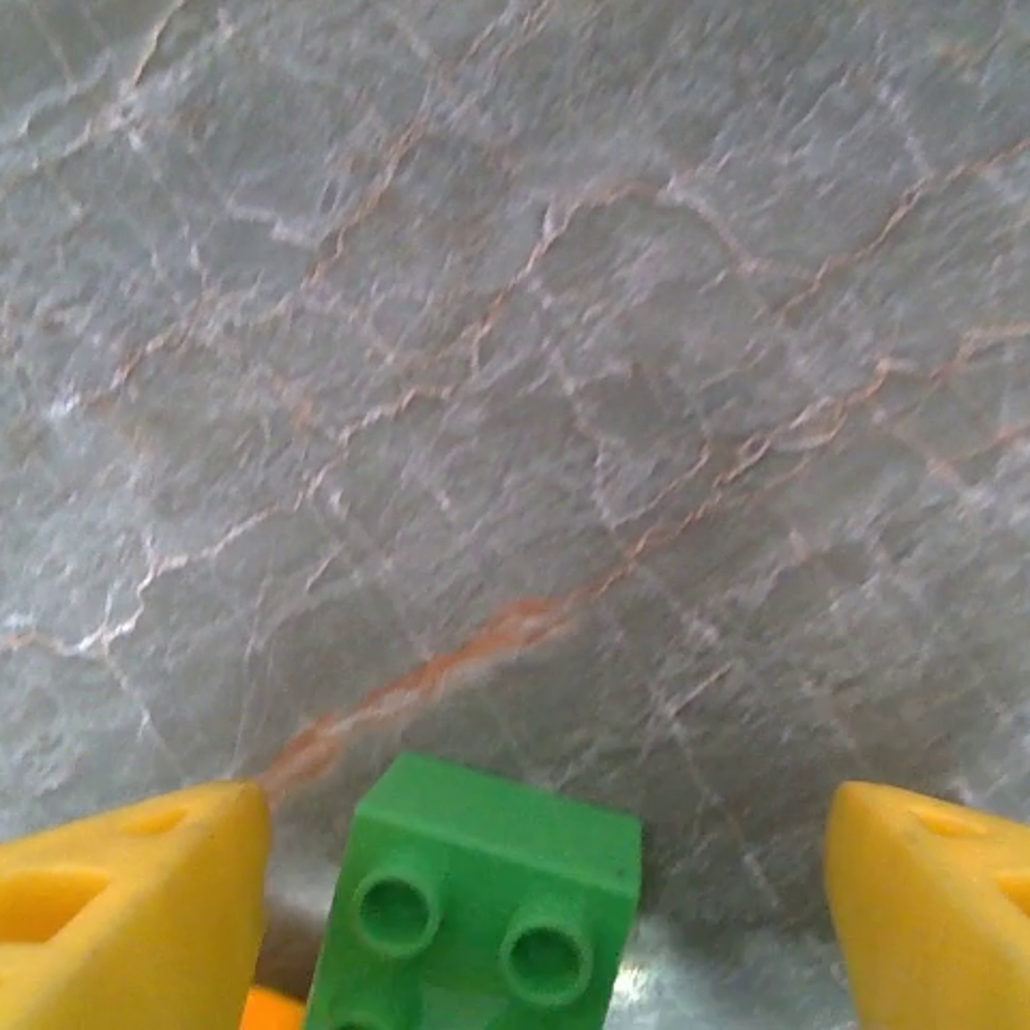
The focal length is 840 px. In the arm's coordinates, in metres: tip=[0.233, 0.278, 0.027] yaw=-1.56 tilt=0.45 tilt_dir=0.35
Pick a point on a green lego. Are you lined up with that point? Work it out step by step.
Green lego: at (483, 910)
Where the gripper would land: (550, 823)
Gap right in the picture ≈ -0.005 m
Gap up in the picture ≈ -0.006 m
Picture right, in the arm's axes = (cos(yaw), sin(yaw)) = (cos(-1.56), sin(-1.56)) = (0.011, -1.000)
Picture up, in the arm's axes = (-sin(yaw), cos(yaw)) = (1.000, 0.011)
Move = gap right · picture right + gap up · picture up = -0.005 · (0.011, -1.000) + (-0.006) · (1.000, 0.011) = (-0.006, 0.005) m
Goal = tip + move = (0.233, 0.278) + (-0.006, 0.005) = (0.227, 0.283) m
Distance to move = √((-0.006)² + 0.005²) = 0.008 m
Lined up (within 0.02 m)? 0.008 < 0.02, so yes
